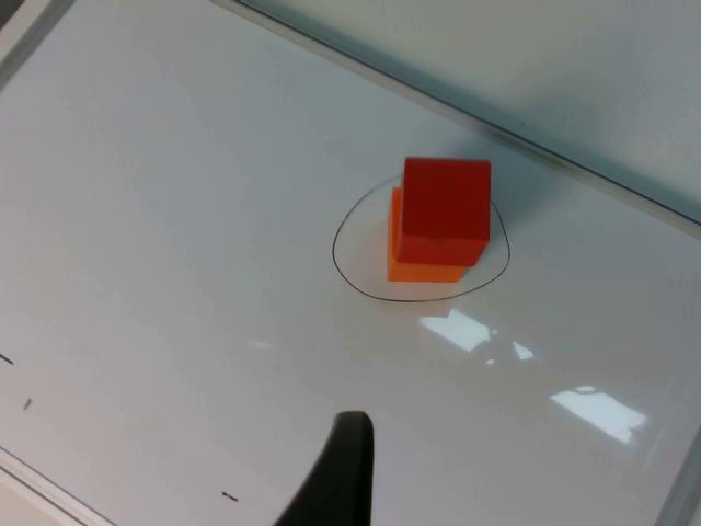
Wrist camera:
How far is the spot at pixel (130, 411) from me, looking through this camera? 413 millimeters
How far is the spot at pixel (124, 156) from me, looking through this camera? 530 millimeters
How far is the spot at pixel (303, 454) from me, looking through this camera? 98 millimeters
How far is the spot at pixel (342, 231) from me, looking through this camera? 484 millimeters
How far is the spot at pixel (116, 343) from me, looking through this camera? 441 millimeters
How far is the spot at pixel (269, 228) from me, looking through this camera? 489 millimeters
